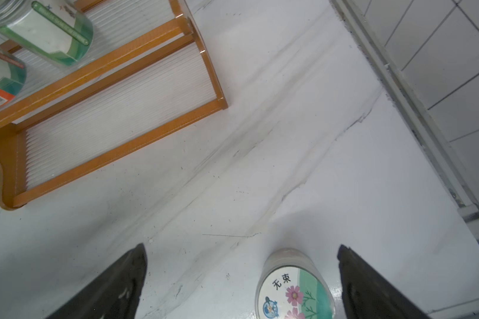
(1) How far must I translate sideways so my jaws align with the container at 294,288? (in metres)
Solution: right by 0.057
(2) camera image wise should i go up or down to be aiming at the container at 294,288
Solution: down
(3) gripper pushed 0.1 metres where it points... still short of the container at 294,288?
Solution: No
